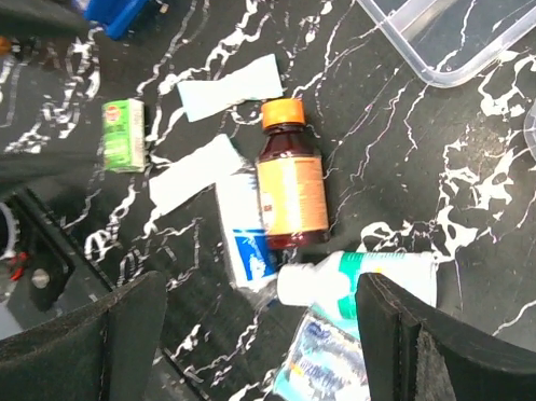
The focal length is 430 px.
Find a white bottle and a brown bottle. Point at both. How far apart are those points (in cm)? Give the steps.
White bottle: at (324, 287), depth ≈ 26.9 cm
Brown bottle: at (288, 163), depth ≈ 27.6 cm
Gap across the image ≈ 8.3 cm
Depth gap = 27.6 − 26.9 = 0.7 cm
Straight-line distance = √(gap across the image² + depth gap²) = √(8.3² + 0.7²) = 8.3 cm
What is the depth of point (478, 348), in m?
0.08
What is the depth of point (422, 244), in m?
0.28
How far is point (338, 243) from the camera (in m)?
0.31
